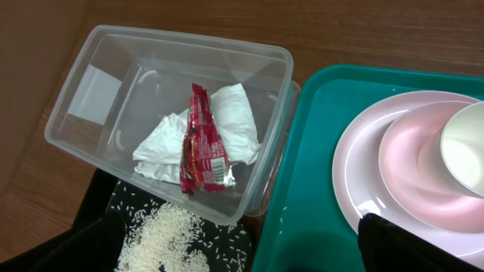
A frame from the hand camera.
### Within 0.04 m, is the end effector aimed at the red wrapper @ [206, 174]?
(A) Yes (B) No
B

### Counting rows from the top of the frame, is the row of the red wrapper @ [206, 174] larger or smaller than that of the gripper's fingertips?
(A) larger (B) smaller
B

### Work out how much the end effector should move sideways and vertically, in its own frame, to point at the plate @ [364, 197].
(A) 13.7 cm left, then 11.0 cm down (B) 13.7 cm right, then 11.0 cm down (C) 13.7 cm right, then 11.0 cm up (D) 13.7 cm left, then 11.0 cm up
B

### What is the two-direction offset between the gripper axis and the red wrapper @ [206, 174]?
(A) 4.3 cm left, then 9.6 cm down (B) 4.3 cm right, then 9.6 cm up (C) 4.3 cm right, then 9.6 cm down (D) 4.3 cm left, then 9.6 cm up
A

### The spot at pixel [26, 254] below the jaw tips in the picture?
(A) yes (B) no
A

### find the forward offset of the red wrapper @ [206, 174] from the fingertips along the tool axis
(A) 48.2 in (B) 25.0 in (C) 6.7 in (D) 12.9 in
C

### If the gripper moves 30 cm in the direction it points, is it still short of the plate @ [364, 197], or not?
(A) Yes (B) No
B

